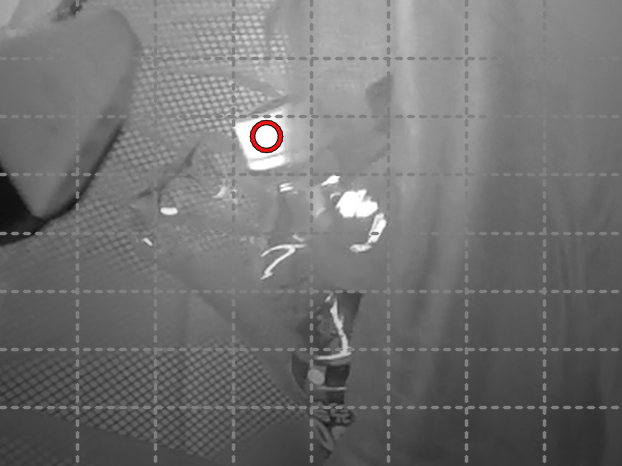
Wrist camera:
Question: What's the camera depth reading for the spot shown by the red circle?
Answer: About 0.287 m.

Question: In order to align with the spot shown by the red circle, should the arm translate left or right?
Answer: Looks like left.

